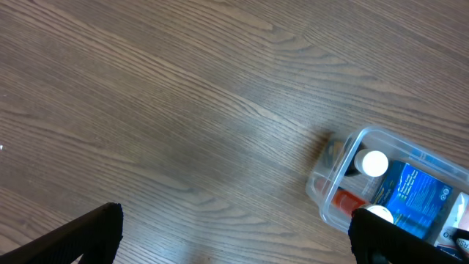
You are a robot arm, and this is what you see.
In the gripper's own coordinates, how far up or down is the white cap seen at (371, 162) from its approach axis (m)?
Down: 0.073 m.

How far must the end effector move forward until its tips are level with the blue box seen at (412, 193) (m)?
Roughly 0.203 m.

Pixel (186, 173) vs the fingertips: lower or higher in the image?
Higher.

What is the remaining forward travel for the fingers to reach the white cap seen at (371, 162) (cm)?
Roughly 15.1 cm.

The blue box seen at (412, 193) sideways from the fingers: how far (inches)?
Right: 10.3 in.

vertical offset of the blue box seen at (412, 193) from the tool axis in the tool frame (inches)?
Down: 6.4 in.

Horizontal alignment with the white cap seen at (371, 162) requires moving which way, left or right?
Right.

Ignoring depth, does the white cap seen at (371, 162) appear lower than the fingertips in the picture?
No.

